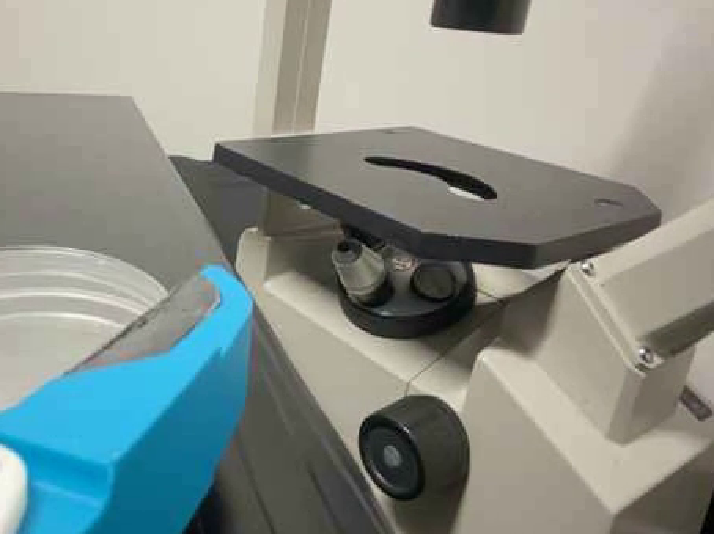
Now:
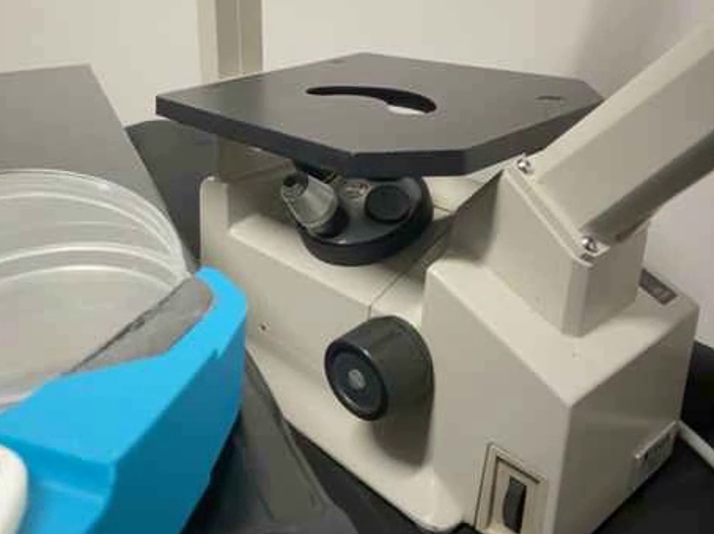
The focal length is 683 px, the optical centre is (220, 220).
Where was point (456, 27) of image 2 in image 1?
[499, 113]
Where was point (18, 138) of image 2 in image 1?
[72, 165]
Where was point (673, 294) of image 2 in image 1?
[710, 411]
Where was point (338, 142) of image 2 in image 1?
[405, 217]
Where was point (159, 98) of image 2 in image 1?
[219, 145]
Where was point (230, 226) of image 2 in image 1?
[266, 279]
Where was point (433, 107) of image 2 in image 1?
[493, 195]
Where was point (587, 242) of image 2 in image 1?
[644, 352]
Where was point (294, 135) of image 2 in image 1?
[362, 205]
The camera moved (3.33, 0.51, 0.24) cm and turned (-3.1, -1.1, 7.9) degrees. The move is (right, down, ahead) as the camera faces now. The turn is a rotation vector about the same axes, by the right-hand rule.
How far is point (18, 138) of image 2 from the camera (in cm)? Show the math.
Match in image 1: (72, 165)
Lens distortion: small
With the camera's turn undone = (72, 165) rotated by (3.1, 1.1, -7.9) degrees = (76, 148)
Parallax in x = 76 - 18 = 58 px
Pixels from centre = 76 - 220 = -144 px
Depth = (focal length × move right - pixels from centre × move ahead) / parallax = (683 × 3.33 - (-144) × 0.24) / 58 = (2274.39 - (-34.56)) / 58 = 2308.95 / 58 = 39.8 cm
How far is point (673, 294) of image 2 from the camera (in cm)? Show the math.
Match in image 1: (710, 411)
Lens distortion: too large to triangulate
Estimated depth ≈ 31.3 cm
